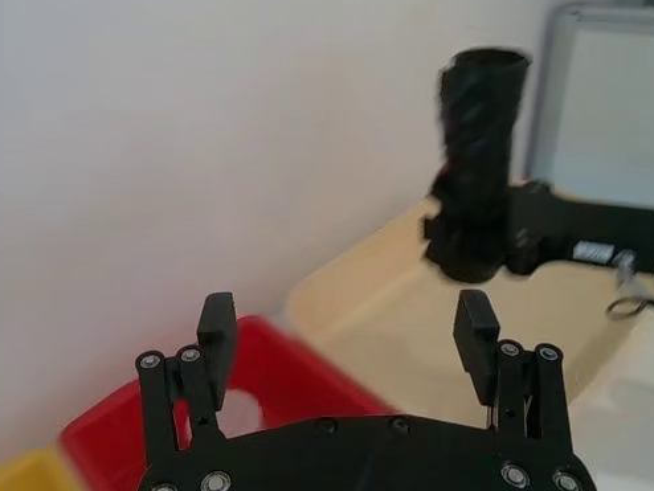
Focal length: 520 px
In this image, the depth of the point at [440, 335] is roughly 22.0 inches.
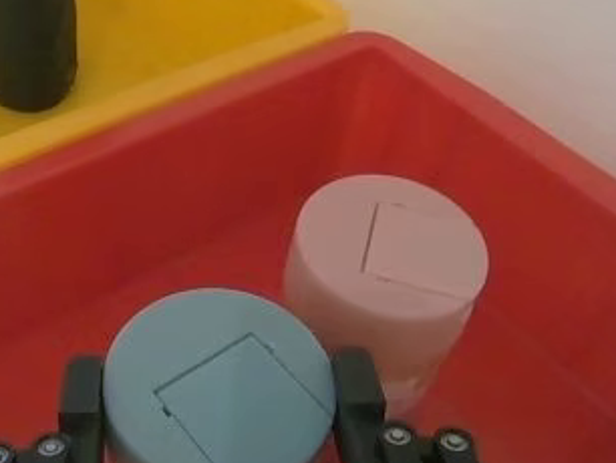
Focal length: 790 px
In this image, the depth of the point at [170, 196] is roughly 11.0 inches.
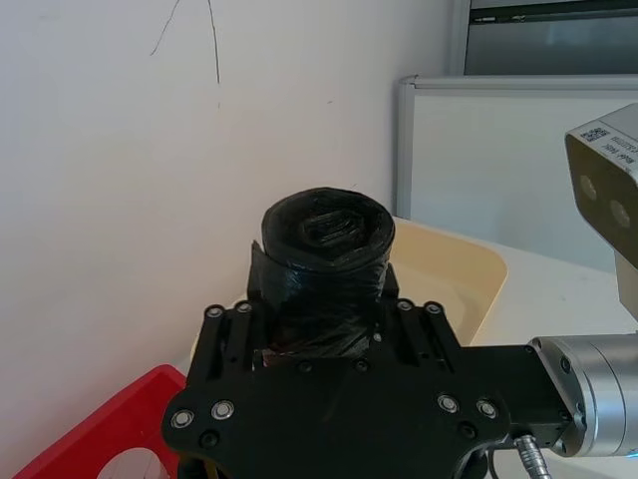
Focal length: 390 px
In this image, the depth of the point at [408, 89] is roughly 28.8 inches.
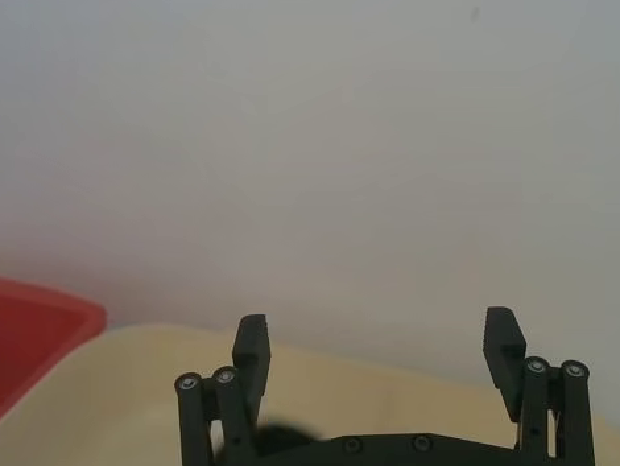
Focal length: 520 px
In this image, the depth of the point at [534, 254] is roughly 11.7 inches.
